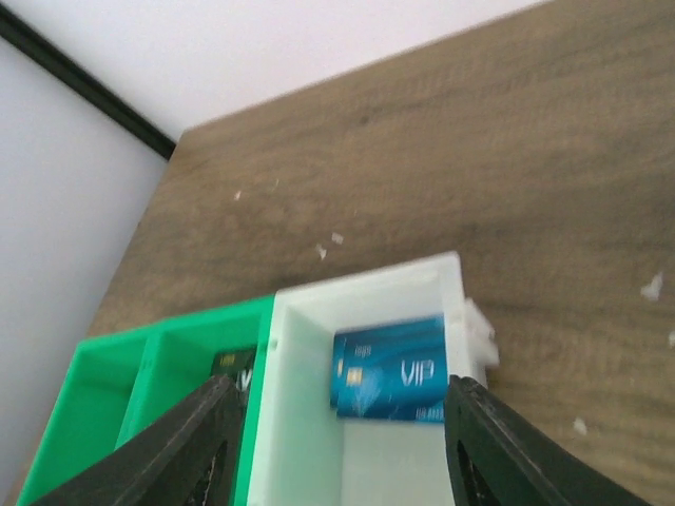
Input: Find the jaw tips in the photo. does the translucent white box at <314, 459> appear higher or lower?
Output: In the photo, the translucent white box at <314, 459> appears lower than the jaw tips.
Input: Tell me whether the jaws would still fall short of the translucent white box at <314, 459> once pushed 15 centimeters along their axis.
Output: No
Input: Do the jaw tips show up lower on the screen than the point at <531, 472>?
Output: No.
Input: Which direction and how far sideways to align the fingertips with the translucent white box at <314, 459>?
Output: Measured left/right from the fingertips, the translucent white box at <314, 459> sits 0.6 inches to the left.
